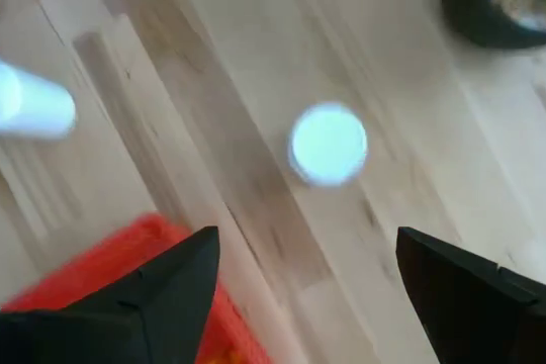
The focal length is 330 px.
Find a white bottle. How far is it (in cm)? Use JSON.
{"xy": [328, 143], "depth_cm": 15.3}
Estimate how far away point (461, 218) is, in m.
0.222
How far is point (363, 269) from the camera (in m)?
0.225
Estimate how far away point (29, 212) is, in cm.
23.2
